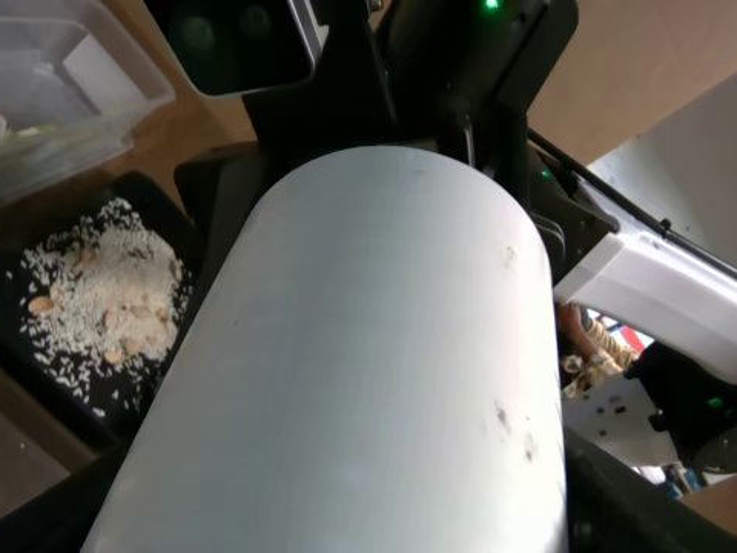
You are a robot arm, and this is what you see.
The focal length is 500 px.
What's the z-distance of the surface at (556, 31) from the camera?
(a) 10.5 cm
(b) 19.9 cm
(b) 19.9 cm
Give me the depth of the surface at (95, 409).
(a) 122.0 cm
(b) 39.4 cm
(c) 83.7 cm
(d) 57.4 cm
(b) 39.4 cm
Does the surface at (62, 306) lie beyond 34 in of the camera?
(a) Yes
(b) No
(b) No
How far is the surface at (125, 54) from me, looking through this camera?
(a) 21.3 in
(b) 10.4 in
(a) 21.3 in
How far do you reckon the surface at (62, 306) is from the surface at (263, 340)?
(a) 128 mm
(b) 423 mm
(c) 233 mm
(b) 423 mm
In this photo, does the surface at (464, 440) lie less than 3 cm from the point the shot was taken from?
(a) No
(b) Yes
(a) No
